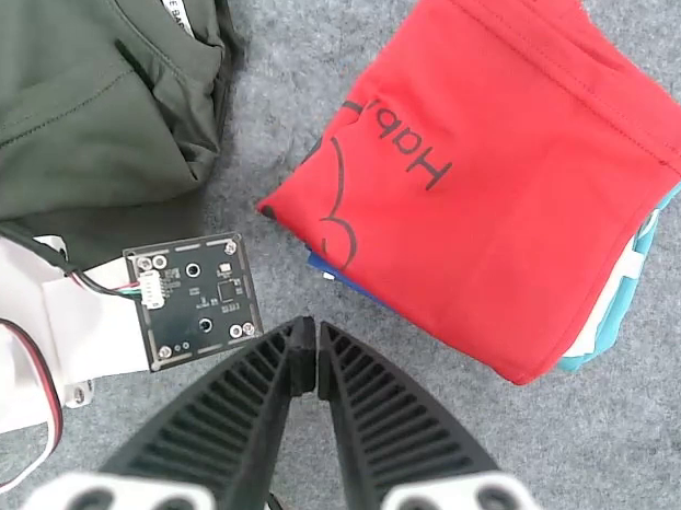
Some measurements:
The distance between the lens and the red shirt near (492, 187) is 23 centimetres.
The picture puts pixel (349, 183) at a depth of 23 centimetres.
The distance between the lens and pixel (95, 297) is 16 centimetres.
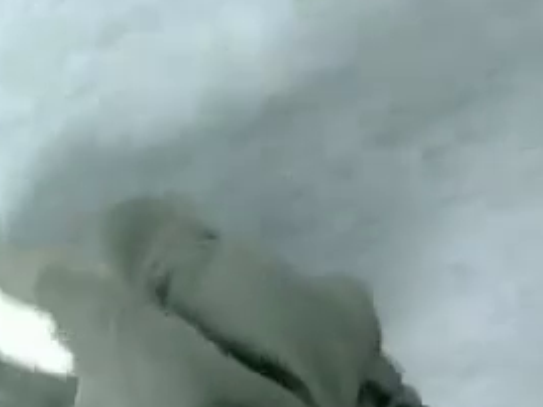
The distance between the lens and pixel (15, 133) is 31 centimetres.
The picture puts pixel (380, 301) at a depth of 27 centimetres.
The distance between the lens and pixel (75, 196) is 30 centimetres.
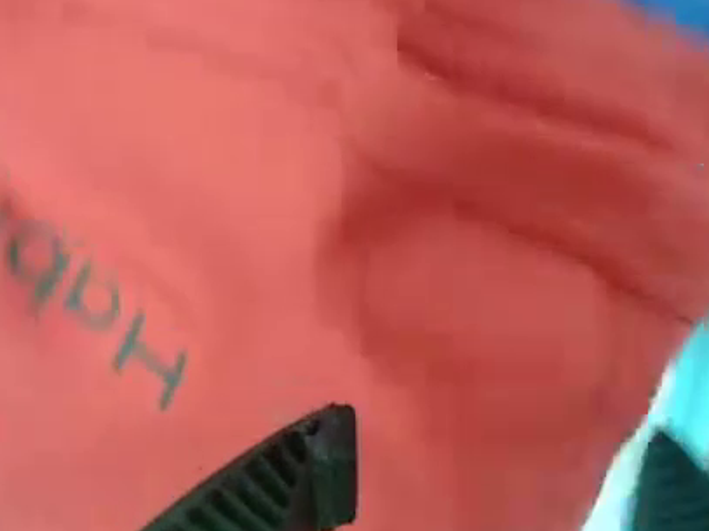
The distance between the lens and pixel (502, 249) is 15 centimetres.
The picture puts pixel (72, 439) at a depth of 17 centimetres.
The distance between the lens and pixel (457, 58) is 14 centimetres.
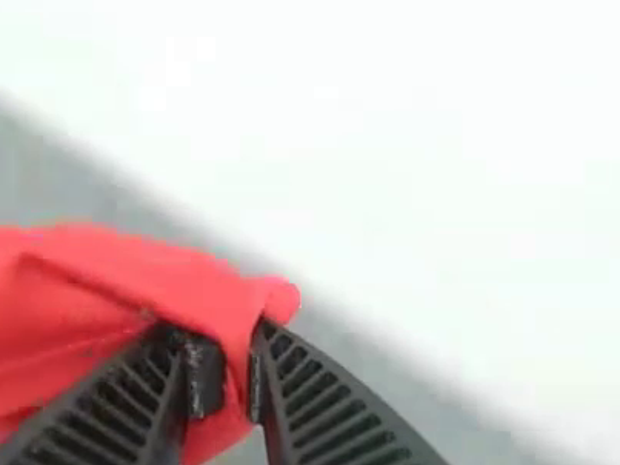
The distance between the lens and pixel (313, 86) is 44 centimetres.
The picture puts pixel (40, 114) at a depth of 50 centimetres.
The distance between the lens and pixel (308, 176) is 49 centimetres.
